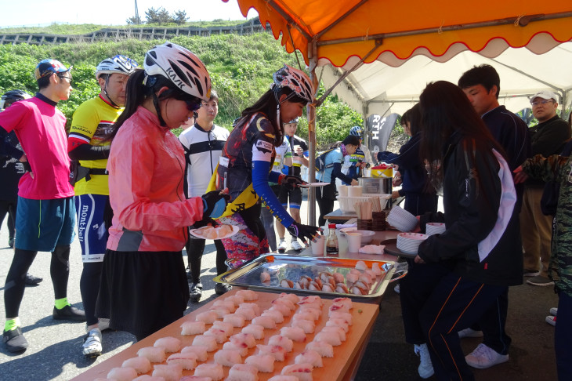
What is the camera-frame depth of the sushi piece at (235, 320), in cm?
146.1
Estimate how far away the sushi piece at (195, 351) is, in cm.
121.8
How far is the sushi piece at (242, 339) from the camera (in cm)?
132.0
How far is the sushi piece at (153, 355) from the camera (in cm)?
117.6
